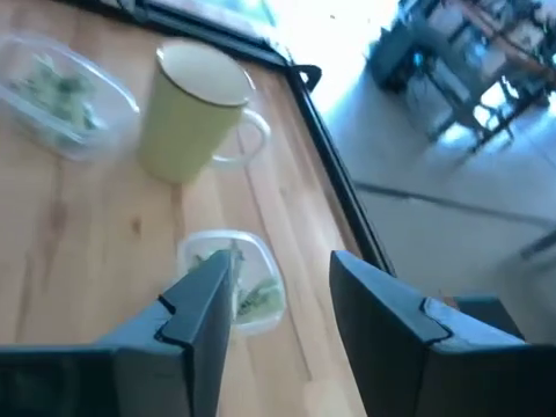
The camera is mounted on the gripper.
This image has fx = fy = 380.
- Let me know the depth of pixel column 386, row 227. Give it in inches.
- roughly 82.9in
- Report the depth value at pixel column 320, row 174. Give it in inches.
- roughly 21.6in
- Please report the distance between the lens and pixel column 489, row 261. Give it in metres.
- roughly 2.404m
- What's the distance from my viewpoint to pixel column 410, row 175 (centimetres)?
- roughly 265.5cm
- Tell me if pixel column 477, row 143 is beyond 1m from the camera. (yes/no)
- yes
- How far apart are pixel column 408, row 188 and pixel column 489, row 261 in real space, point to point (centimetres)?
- roughly 65.5cm
